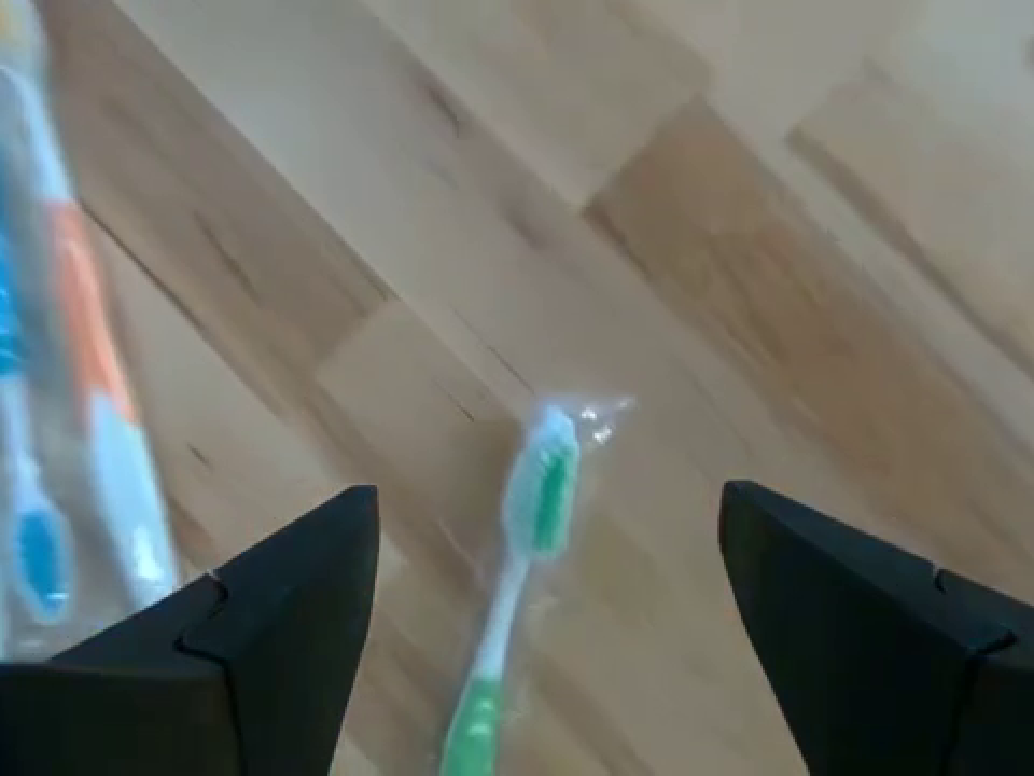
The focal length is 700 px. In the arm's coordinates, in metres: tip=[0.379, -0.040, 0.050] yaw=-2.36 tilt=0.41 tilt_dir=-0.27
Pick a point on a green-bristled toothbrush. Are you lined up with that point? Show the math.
Green-bristled toothbrush: pixel (541, 483)
Where the gripper would land: (590, 464)
Offset right in the image: about -0.011 m
Offset up in the image: about -0.004 m
Image right, in the arm's axes = (cos(yaw), sin(yaw)) = (cos(-2.36), sin(-2.36)) = (-0.710, -0.704)
Image up, in the arm's axes = (-sin(yaw), cos(yaw)) = (0.704, -0.710)
Move = offset right * image right + offset up * image up = -0.011 * (-0.710, -0.704) + (-0.004) * (0.704, -0.710) = (0.005, 0.011) m
Target = tip + move = (0.379, -0.040) + (0.005, 0.011) = (0.384, -0.029) m
Distance to move = sqrt(0.005^2 + 0.011^2) = 0.012 m
Lined up (within 0.02 m)? 0.012 < 0.02, so yes
